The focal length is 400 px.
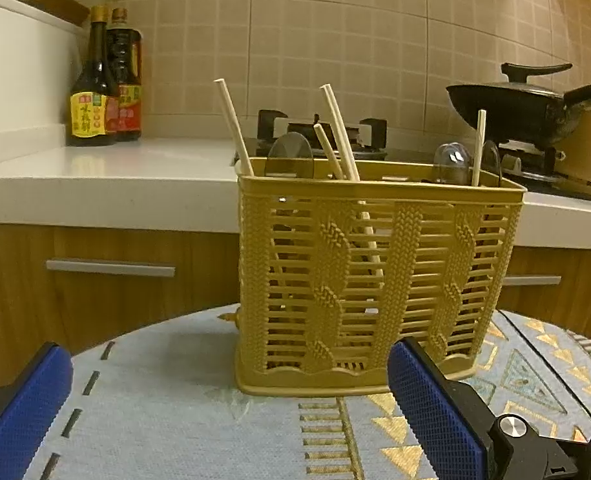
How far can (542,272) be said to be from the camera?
440 millimetres

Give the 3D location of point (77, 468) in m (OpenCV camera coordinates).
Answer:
(-0.115, 0.129, 0.169)

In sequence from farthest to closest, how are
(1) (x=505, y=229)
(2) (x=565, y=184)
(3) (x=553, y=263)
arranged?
(2) (x=565, y=184), (3) (x=553, y=263), (1) (x=505, y=229)

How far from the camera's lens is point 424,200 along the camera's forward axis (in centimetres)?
21.5

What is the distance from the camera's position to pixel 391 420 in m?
0.233

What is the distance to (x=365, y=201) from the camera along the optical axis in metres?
0.211

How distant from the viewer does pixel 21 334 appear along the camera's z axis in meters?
0.393

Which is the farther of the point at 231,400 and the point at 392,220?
the point at 231,400

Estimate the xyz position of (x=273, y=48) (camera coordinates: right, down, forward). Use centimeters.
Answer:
(-3.9, -45.1, 85.9)

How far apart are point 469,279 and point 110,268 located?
327mm

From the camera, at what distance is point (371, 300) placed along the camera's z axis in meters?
0.235

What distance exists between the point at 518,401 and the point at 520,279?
229 millimetres

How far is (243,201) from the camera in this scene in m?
0.211

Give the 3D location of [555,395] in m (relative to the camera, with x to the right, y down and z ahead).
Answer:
(0.209, 0.119, 0.246)

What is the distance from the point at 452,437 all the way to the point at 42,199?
1.294ft

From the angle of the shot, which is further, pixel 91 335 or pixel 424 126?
pixel 424 126

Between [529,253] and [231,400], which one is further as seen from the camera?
[529,253]

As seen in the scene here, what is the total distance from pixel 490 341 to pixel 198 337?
0.845ft

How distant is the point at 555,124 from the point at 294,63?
23.41 inches

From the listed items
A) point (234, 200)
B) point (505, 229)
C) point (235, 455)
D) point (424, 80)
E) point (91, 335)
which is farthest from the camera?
point (424, 80)

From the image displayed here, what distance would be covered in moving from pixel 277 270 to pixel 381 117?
0.815 m

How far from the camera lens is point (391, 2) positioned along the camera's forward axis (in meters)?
0.853

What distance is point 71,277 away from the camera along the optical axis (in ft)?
1.231
